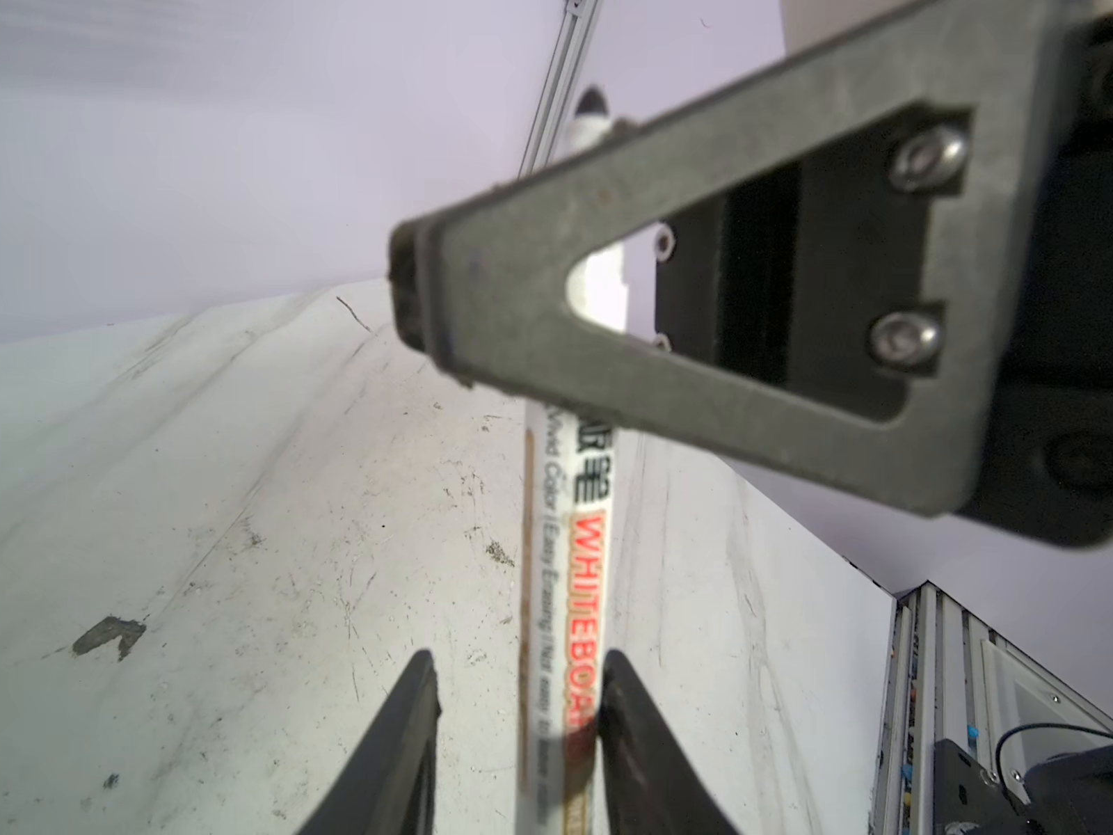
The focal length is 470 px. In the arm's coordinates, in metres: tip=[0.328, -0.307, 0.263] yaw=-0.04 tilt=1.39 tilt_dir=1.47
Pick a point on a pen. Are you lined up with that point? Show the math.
Pen: at (579, 578)
Going straight down, the gripper lands at: (519, 682)
Offset right in the image ≈ -0.004 m
Offset up in the image ≈ -0.003 m
Image right, in the arm's axes = (cos(yaw), sin(yaw)) = (cos(-0.04), sin(-0.04)) = (0.999, -0.040)
Image up, in the arm's axes = (-sin(yaw), cos(yaw)) = (0.040, 0.999)
Move = offset right * image right + offset up * image up = -0.004 * (0.999, -0.040) + (-0.003) * (0.040, 0.999) = (-0.004, -0.003) m
Target = tip + move = (0.328, -0.307) + (-0.004, -0.003) = (0.324, -0.310) m
Length of the move = sqrt((-0.004)^2 + (-0.003)^2) = 0.005 m
Lined up (within 0.02 m)? 0.005 < 0.02, so yes
